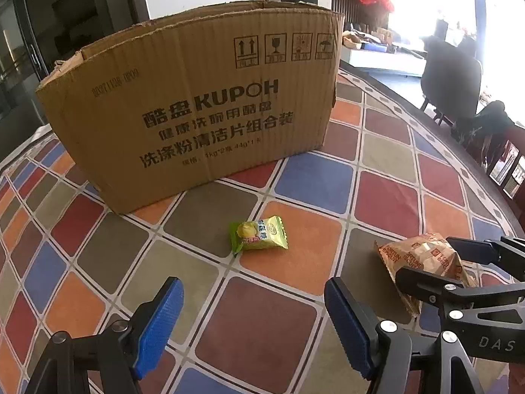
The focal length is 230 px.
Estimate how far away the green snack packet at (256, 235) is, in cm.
17.5
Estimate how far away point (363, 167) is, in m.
0.221
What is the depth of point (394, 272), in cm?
13.7
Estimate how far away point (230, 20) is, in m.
0.101
